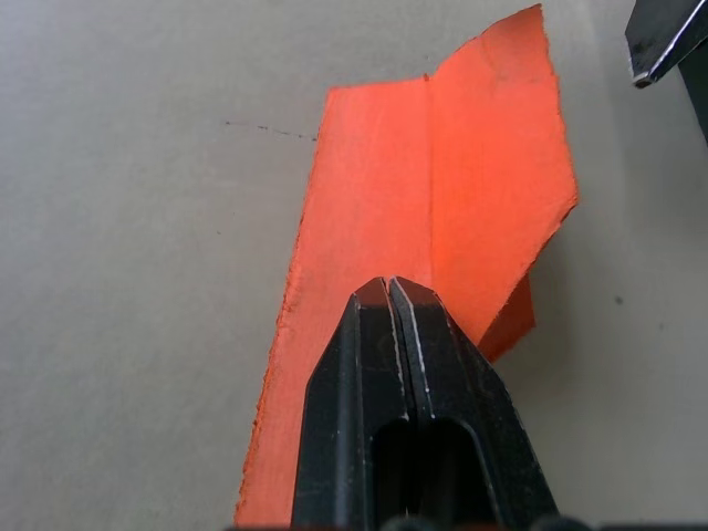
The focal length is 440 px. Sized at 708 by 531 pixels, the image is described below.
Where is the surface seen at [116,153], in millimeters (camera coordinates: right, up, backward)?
(-67, 31, -122)

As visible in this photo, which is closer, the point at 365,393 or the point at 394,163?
the point at 365,393

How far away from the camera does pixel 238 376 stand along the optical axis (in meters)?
0.098

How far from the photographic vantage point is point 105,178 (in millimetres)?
117

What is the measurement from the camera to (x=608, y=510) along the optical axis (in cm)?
10.0

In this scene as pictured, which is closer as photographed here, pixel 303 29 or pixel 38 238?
pixel 38 238

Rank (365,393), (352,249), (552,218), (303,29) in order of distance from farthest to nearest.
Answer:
(303,29) > (352,249) > (552,218) > (365,393)

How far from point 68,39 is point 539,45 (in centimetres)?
14.3

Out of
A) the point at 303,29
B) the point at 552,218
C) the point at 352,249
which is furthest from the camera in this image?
the point at 303,29

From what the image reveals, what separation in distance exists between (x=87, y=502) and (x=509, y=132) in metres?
0.119

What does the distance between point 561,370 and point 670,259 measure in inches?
2.82

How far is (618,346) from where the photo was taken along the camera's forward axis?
0.126 m

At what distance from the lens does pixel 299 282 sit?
11.2cm

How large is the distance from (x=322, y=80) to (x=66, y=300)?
10.9 centimetres

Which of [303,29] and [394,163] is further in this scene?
[303,29]

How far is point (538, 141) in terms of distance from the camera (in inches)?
3.85

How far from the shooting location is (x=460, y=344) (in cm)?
7.0

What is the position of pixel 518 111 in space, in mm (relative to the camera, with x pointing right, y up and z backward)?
(40, 37, -106)

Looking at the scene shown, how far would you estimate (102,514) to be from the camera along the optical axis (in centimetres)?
7.9

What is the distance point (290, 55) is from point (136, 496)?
0.478 feet

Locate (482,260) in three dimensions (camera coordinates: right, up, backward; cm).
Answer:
(2.9, 0.1, -9.7)

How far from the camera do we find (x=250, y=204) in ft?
0.406

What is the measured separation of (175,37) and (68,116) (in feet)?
0.164
